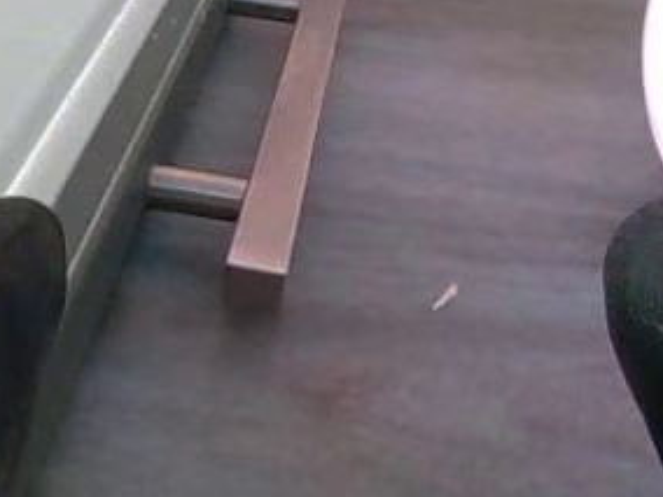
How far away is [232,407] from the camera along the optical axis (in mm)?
157

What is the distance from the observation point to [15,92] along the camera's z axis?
17.9 centimetres

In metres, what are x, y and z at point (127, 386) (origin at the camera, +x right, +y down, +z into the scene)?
(-0.034, 0.022, 0.156)

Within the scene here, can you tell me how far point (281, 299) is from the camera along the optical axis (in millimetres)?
178

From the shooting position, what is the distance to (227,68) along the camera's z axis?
0.756ft

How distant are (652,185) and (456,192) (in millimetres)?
51

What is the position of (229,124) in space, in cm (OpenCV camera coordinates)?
(-2.3, -2.8, 21.3)

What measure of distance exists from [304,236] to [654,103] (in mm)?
75

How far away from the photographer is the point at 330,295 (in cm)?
18.2

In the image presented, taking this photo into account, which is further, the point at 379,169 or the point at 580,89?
the point at 580,89

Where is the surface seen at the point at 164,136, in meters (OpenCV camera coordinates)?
(-0.034, -0.023, 0.191)

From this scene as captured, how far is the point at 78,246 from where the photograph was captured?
5.93 inches

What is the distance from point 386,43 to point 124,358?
13.7 cm

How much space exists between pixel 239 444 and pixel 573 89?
0.153m

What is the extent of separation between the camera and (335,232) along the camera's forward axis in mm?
196

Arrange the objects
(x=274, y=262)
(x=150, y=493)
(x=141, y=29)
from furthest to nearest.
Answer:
(x=141, y=29)
(x=274, y=262)
(x=150, y=493)

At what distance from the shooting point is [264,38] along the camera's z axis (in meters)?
0.245

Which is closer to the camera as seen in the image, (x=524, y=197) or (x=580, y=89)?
(x=524, y=197)

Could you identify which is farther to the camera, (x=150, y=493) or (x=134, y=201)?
(x=134, y=201)

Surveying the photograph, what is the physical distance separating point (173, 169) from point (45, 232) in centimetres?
9.0

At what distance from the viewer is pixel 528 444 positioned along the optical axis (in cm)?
16.3

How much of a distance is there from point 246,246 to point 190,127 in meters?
0.050

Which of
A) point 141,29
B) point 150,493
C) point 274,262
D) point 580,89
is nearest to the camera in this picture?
point 150,493
